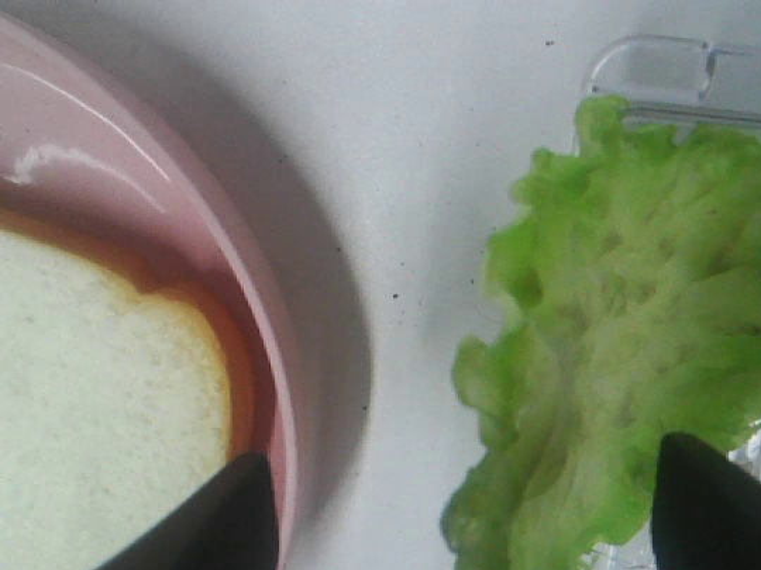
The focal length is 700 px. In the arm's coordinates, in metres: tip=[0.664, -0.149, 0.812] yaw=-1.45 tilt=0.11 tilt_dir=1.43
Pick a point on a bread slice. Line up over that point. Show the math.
Bread slice: at (127, 393)
Spot straight below the gripper: (474, 344)
Error right in the image ≈ -0.083 m
Error up in the image ≈ -0.008 m
Image right, in the arm's axes = (cos(yaw), sin(yaw)) = (cos(-1.45), sin(-1.45)) = (0.121, -0.993)
Image up, in the arm's axes = (-sin(yaw), cos(yaw)) = (0.993, 0.121)
Move = error right × image right + error up × image up = -0.083 × (0.121, -0.993) + (-0.008) × (0.993, 0.121) = (-0.018, 0.081) m
Goal = tip + move = (0.664, -0.149) + (-0.018, 0.081) = (0.646, -0.068) m
Distance to move = √((-0.018)² + 0.081²) = 0.083 m
Lined up already (within 0.02 m)? 0.083 ≥ 0.02, so no
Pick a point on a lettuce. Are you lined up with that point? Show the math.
Lettuce: at (594, 259)
Spot straight below the gripper: (474, 344)
Error right in the image ≈ 0.024 m
Error up in the image ≈ 0.034 m
Image right, in the arm's axes = (cos(yaw), sin(yaw)) = (cos(-1.45), sin(-1.45)) = (0.121, -0.993)
Image up, in the arm's axes = (-sin(yaw), cos(yaw)) = (0.993, 0.121)
Move = error right × image right + error up × image up = 0.024 × (0.121, -0.993) + 0.034 × (0.993, 0.121) = (0.037, -0.020) m
Goal = tip + move = (0.664, -0.149) + (0.037, -0.020) = (0.701, -0.169) m
Distance to move = √(0.037² + (-0.020)²) = 0.042 m
Lined up (within 0.02 m)? 0.042 ≥ 0.02, so no
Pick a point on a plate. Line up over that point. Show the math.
Plate: at (92, 162)
Spot straight below the gripper: (474, 344)
Error right in the image ≈ -0.097 m
Error up in the image ≈ 0.044 m
Image right, in the arm's axes = (cos(yaw), sin(yaw)) = (cos(-1.45), sin(-1.45)) = (0.121, -0.993)
Image up, in the arm's axes = (-sin(yaw), cos(yaw)) = (0.993, 0.121)
Move = error right × image right + error up × image up = -0.097 × (0.121, -0.993) + 0.044 × (0.993, 0.121) = (0.032, 0.102) m
Goal = tip + move = (0.664, -0.149) + (0.032, 0.102) = (0.696, -0.047) m
Distance to move = √(0.032² + 0.102²) = 0.107 m
Lined up already (within 0.02 m)? 0.107 ≥ 0.02, so no
